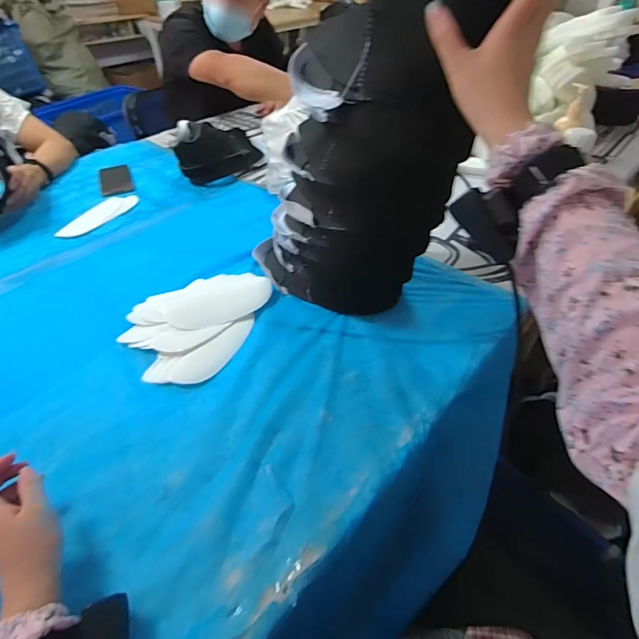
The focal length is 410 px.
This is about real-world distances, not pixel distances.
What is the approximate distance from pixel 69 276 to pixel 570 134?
3.643ft

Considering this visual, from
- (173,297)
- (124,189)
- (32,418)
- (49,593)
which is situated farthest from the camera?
(124,189)

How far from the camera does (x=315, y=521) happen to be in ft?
1.411

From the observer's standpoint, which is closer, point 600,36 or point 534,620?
point 534,620

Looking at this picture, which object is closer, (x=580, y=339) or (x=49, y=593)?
(x=580, y=339)

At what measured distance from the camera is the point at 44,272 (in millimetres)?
752

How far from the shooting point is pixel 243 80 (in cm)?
110.1

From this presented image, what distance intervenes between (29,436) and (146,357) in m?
0.166

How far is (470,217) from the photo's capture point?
0.361m

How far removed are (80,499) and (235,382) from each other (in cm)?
21.7

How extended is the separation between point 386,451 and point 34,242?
0.830 m

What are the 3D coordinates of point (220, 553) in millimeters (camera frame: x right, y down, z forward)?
(-99, 232, 409)

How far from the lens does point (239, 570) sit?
0.396 m

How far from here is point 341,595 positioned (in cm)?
48.4

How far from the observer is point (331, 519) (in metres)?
0.432

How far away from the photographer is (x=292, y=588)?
1.269ft

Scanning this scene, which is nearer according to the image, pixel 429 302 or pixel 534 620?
pixel 429 302

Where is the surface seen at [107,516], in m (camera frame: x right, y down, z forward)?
(-0.226, 0.209, 0.436)

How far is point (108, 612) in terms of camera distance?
0.350 metres

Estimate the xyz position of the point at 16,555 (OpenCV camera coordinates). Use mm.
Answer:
(-259, 202, 351)

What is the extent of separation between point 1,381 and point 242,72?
0.952 metres

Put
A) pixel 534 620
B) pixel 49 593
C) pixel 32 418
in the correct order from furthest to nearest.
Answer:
pixel 534 620, pixel 32 418, pixel 49 593

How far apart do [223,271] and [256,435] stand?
0.344 meters
